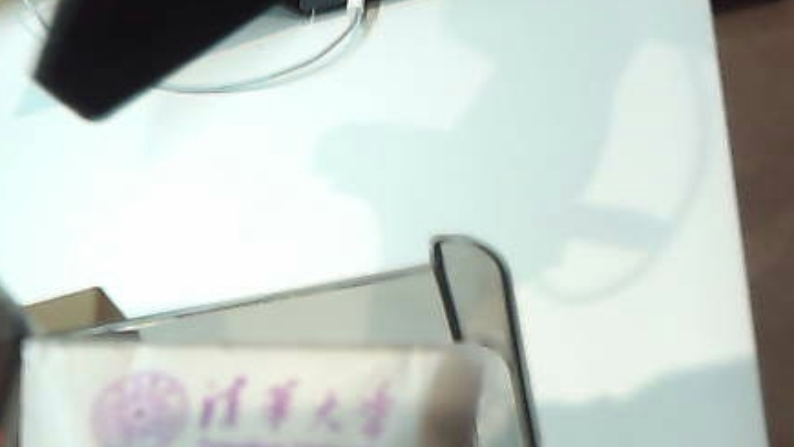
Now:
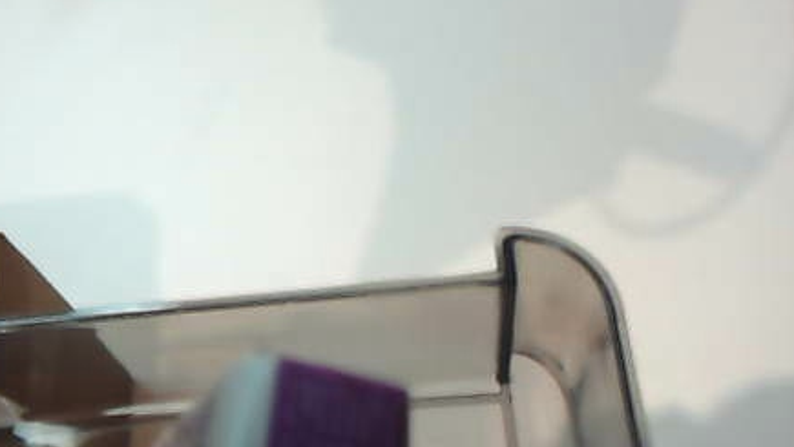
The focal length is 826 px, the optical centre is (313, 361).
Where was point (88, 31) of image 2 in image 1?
[169, 169]
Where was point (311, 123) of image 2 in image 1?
[342, 214]
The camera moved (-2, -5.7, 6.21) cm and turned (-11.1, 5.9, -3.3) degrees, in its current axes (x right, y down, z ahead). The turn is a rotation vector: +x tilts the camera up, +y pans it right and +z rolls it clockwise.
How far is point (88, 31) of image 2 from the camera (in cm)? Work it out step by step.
Same point in image 1: (169, 169)
Lens distortion: small
With the camera's turn undone = (169, 169) rotated by (11.1, -5.9, 3.3) degrees = (83, -29)
Disparity in y = -29 - 31 = -60 px
Pixels from centre = -29 - 361 = -390 px
Depth = (focal length × move down - pixels from centre × move ahead) / disparity = (826 × (-5.7) - (-390) × 6.21) / (-60) = (-4708.2 - (-2421.9)) / (-60) = -2286.3 / (-60) = 38.1 cm
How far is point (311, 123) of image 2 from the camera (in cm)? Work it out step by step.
Same point in image 1: (342, 214)
Lens distortion: small
With the camera's turn undone = (342, 214) rotated by (11.1, -5.9, 3.3) degrees = (270, 40)
Disparity in y = 40 - 123 = -83 px
Pixels from centre = 40 - 361 = -321 px
Depth = (focal length × move down - pixels from centre × move ahead) / disparity = (826 × (-5.7) - (-321) × 6.21) / (-83) = (-4708.2 - (-1993.41)) / (-83) = -2714.79 / (-83) = 32.7 cm
